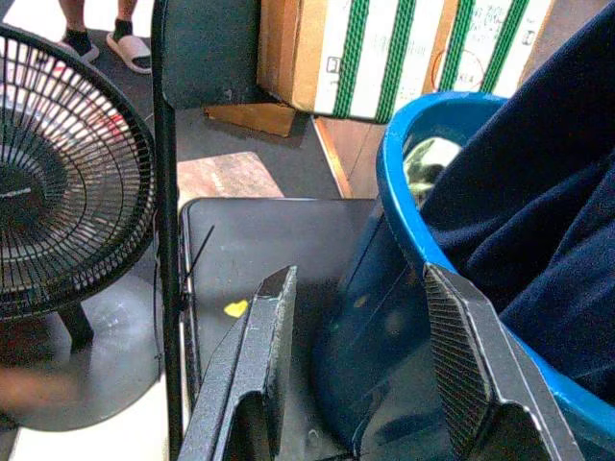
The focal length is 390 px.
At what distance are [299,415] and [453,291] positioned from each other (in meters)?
0.38

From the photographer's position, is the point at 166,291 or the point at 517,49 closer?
the point at 517,49

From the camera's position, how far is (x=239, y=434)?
67mm

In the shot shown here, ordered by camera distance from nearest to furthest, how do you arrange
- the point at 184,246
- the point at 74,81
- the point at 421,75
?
the point at 421,75 < the point at 74,81 < the point at 184,246

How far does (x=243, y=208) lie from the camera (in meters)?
0.58

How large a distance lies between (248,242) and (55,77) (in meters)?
0.29

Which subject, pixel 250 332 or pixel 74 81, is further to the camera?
pixel 74 81

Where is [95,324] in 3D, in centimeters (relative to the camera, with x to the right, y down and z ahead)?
(-45.1, 19.3, 78.3)

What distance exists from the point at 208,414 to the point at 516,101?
230 mm

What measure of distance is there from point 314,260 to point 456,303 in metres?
0.48

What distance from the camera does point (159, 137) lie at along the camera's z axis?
1.296 ft

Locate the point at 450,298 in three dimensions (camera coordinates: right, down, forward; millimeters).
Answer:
(31, 16, 89)

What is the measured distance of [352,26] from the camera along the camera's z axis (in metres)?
0.30

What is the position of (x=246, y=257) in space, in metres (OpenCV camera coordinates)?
(-0.094, 0.038, 0.530)

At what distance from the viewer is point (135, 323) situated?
31.69 inches

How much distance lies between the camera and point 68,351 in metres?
0.74

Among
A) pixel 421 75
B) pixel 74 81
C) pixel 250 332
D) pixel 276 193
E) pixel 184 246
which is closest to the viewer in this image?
pixel 250 332

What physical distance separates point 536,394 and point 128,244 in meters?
0.53

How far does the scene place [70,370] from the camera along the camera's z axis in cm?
72.4

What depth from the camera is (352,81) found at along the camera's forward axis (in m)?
0.32

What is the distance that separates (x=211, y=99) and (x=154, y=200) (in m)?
0.18

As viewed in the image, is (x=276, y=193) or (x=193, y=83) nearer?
(x=193, y=83)

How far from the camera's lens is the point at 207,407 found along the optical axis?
0.07m
